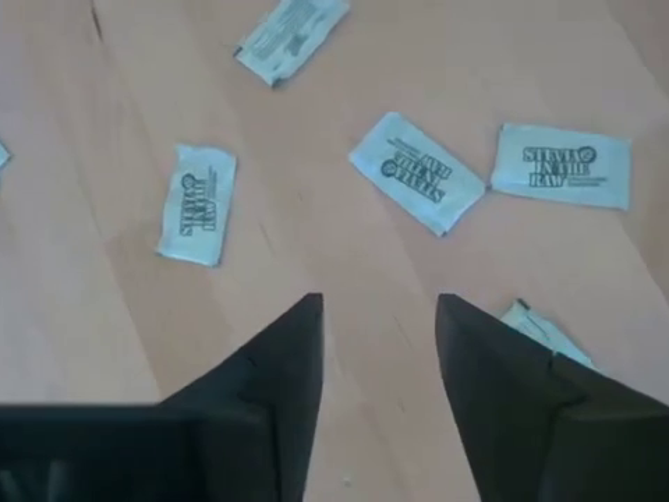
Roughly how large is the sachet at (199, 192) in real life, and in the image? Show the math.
True size ≈ 6.0 cm
Opposite edges: (187, 259), (208, 147)
Size in pixels = √((208 - 187)² + (259 - 147)²) = 114 px
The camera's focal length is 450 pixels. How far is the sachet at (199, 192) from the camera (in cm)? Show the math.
Distance = focal length × true size / size in pixels = 450 × 6.0 / 114 = 23.7 cm
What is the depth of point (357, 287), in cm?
21.7
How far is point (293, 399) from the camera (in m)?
0.077
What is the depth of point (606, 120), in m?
0.212
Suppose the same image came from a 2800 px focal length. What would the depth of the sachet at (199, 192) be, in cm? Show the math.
Distance = focal length × true size / size in pixels = 2800 × 6.0 / 114 = 147.4 cm
